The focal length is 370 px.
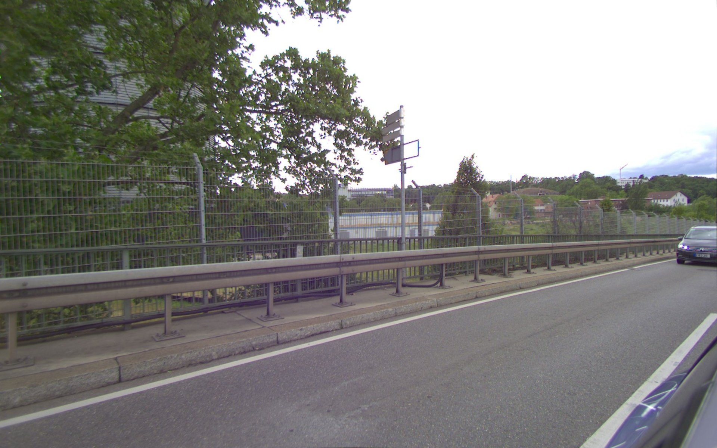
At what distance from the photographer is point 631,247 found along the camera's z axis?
18334 millimetres

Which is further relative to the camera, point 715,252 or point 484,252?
point 715,252

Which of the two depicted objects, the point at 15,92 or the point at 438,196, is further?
the point at 438,196

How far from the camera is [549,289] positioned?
27.5 ft

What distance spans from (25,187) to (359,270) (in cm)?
485

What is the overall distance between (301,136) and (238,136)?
2580 millimetres

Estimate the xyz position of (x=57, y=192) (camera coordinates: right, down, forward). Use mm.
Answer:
(-3816, -344, 4779)

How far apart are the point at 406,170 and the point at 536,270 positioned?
5508 mm

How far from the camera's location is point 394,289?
29.4 m

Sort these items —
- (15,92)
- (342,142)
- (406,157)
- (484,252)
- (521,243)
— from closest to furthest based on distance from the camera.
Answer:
(15,92)
(406,157)
(484,252)
(521,243)
(342,142)

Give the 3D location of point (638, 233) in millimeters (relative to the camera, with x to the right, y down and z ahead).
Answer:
(14628, 689, 19037)

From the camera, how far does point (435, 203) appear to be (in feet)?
29.7

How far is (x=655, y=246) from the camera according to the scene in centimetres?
2101

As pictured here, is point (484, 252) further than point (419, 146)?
Yes

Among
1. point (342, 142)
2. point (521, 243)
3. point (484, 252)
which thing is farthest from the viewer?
point (342, 142)

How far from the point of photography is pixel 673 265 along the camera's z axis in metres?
14.0

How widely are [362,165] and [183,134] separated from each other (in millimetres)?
4761

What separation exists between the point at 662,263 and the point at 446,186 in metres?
11.5

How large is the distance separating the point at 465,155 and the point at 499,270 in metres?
5.35

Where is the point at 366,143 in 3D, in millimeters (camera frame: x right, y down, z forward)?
(369, -2106, 10612)

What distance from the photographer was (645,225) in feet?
67.7

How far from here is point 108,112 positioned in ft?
23.4

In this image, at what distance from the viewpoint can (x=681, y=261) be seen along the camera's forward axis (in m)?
16.0
